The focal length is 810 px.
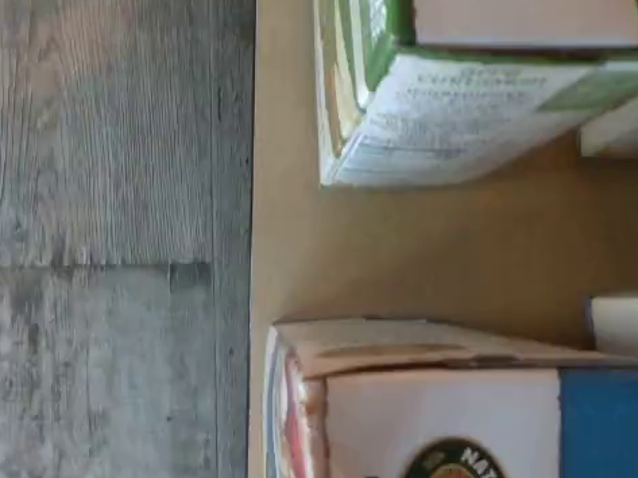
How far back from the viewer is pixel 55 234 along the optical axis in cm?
42.2

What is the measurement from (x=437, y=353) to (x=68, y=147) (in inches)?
12.55

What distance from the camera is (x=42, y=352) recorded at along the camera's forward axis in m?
0.42

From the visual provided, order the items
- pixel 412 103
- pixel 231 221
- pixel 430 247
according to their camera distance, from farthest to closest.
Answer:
pixel 231 221
pixel 430 247
pixel 412 103

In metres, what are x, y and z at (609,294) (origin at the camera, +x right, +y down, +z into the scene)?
(0.121, 0.023, 0.343)

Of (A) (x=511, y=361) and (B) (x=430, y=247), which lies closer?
(A) (x=511, y=361)

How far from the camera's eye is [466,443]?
0.14 metres

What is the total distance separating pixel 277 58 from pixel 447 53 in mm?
211

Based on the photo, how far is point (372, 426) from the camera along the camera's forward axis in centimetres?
14.3

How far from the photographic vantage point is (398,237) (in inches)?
13.61

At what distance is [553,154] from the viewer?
1.157ft

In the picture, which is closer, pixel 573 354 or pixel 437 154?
pixel 573 354

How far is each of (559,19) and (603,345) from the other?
21.1 cm

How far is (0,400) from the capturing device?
415 millimetres

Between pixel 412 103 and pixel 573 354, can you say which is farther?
pixel 412 103

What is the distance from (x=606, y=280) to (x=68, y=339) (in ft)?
0.86

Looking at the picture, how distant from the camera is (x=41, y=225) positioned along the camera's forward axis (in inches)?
16.62

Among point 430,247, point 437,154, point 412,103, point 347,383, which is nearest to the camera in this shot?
point 347,383

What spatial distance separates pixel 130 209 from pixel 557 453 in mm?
317

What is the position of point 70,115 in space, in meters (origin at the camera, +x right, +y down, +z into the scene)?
(-0.130, -0.065, 0.427)

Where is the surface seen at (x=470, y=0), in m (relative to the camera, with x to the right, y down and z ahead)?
(0.027, -0.043, 0.148)

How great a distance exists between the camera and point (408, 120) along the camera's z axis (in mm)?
200
